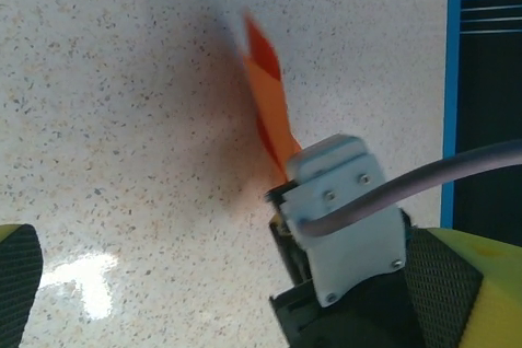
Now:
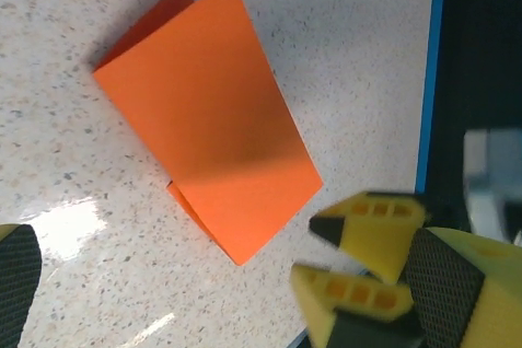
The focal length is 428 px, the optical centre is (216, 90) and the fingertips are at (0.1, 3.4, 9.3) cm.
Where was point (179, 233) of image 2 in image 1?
[196, 252]
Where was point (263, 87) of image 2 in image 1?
[276, 119]
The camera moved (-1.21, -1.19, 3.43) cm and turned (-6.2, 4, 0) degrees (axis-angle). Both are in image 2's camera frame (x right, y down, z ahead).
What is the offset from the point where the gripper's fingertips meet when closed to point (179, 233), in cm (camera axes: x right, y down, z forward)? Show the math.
Match in image 1: (196, 252)
Lens distortion: small
Without the rotation = (196, 252) rotated by (6.2, -4, 0) degrees = (167, 202)
Parallax in y = 202 - 233 = -31 px
Pixels from centre = 202 - 90 = 112 px
Depth = (focal length * move down - pixels from centre * move ahead) / parallax = (428 * (-1.19) - 112 * 3.43) / (-31) = (-509.32 - 384.16) / (-31) = -893.48 / (-31) = 28.8 cm
Right of the camera = (x - centre x) * depth / focal length = (179 - 216) * 28.8 / 428 = -2.5 cm
Down from the camera = (y - centre y) * depth / focal length = (233 - 90) * 28.8 / 428 = 9.6 cm
From the fingertips = (right, down, depth) - fingertips = (-2.5, 9.6, 28.8) - (0.1, 3.4, 9.3) = (-2.6, 6.2, 19.5) cm
Would the fingertips close on that exact spot? no
